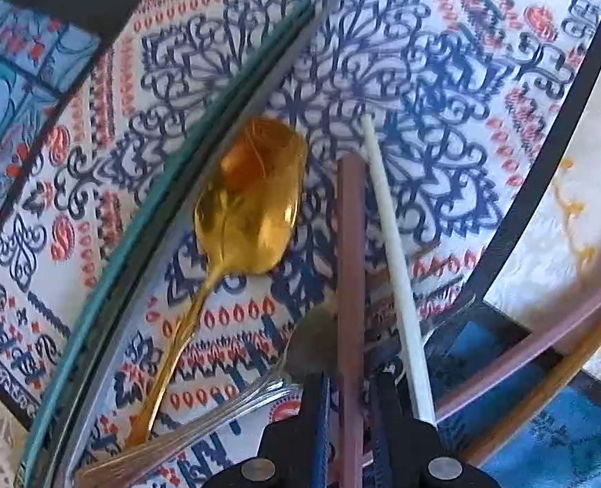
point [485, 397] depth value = 11.5 centimeters.
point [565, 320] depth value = 11.0 centimeters.
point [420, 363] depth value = 10.8 centimeters.
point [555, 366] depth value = 11.2 centimeters.
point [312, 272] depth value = 12.8 centimeters.
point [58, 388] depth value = 13.6 centimeters.
